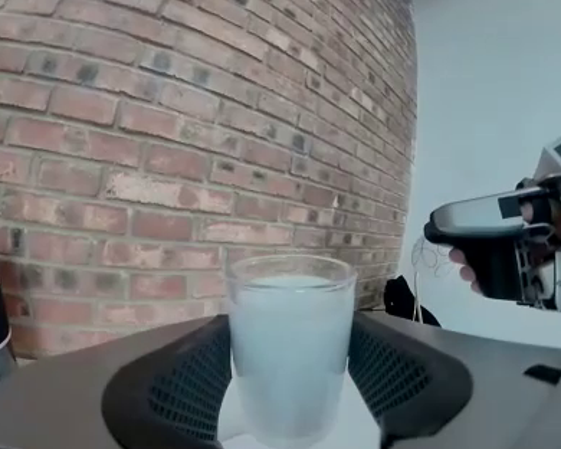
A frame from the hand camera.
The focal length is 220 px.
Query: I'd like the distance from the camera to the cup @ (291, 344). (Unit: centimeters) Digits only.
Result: 7.5
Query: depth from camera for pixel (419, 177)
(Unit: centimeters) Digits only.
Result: 90.7
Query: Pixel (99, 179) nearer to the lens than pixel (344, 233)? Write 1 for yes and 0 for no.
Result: 1
